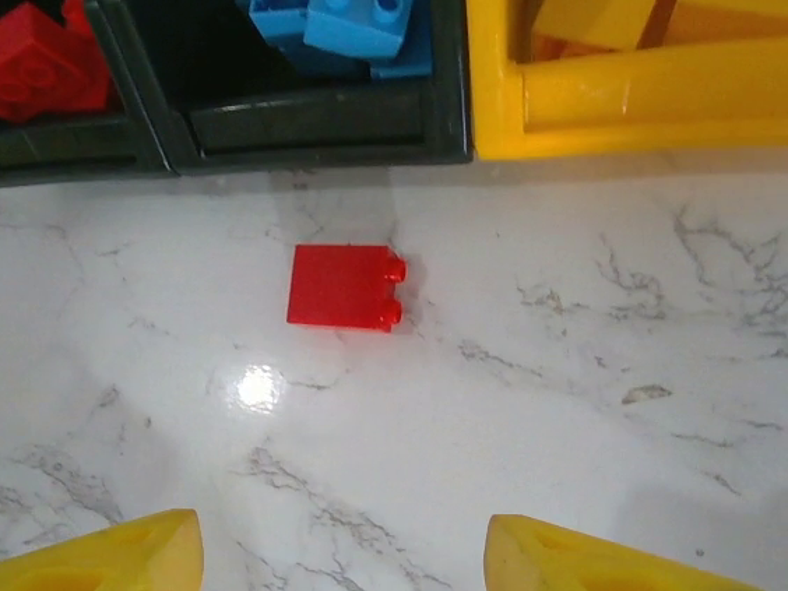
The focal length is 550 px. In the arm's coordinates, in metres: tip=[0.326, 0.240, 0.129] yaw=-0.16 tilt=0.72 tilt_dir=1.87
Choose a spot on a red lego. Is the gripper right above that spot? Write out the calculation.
Red lego: pixel (344, 287)
Going straight down, the gripper lands at: (460, 487)
Gap right in the image ≈ -0.037 m
Gap up in the image ≈ 0.073 m
Image right, in the arm's axes = (cos(yaw), sin(yaw)) = (cos(-0.16), sin(-0.16)) = (0.987, -0.159)
Image up, in the arm's axes = (-sin(yaw), cos(yaw)) = (0.159, 0.987)
Move = gap right · image right + gap up · image up = -0.037 · (0.987, -0.159) + 0.073 · (0.159, 0.987) = (-0.025, 0.078) m
Goal = tip + move = (0.326, 0.240) + (-0.025, 0.078) = (0.301, 0.318) m
Distance to move = √((-0.025)² + 0.078²) = 0.082 m
Lined up (within 0.02 m)? 0.082 ≥ 0.02, so no
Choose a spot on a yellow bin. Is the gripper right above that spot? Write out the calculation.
Yellow bin: pixel (650, 113)
Going straight down, the gripper lands at: (460, 487)
Gap right in the image ≈ 0.065 m
Gap up in the image ≈ 0.109 m
Image right, in the arm's axes = (cos(yaw), sin(yaw)) = (cos(-0.16), sin(-0.16)) = (0.987, -0.159)
Image up, in the arm's axes = (-sin(yaw), cos(yaw)) = (0.159, 0.987)
Move = gap right · image right + gap up · image up = 0.065 · (0.987, -0.159) + 0.109 · (0.159, 0.987) = (0.081, 0.097) m
Goal = tip + move = (0.326, 0.240) + (0.081, 0.097) = (0.407, 0.337) m
Distance to move = √(0.081² + 0.097²) = 0.126 m
Lined up (within 0.02 m)? 0.126 ≥ 0.02, so no
